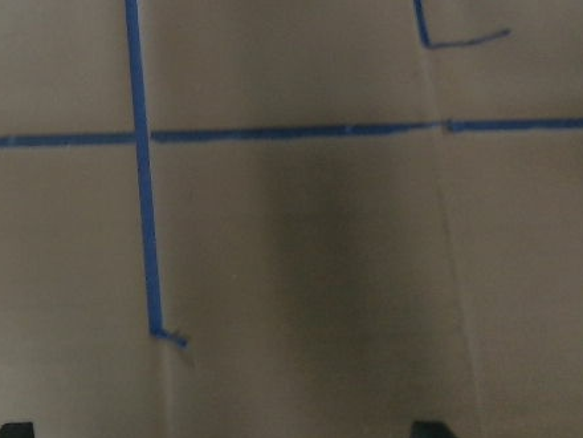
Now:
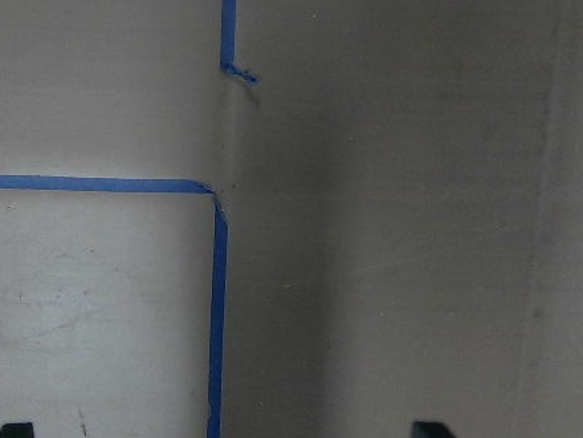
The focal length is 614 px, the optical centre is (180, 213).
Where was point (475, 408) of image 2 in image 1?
out of view
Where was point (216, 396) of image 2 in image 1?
out of view
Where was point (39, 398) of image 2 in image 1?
out of view
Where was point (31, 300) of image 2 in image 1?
out of view
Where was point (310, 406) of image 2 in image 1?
out of view
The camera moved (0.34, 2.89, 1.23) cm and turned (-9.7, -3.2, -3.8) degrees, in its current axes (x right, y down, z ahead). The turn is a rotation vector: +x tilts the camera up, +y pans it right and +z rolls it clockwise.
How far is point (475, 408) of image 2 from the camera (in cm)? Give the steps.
Match in image 1: out of view, so can't triangulate
Depth by eye ≈ 48.4 cm
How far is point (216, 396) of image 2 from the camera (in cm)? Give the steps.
Match in image 1: out of view, so can't triangulate
Depth by eye ≈ 48.2 cm
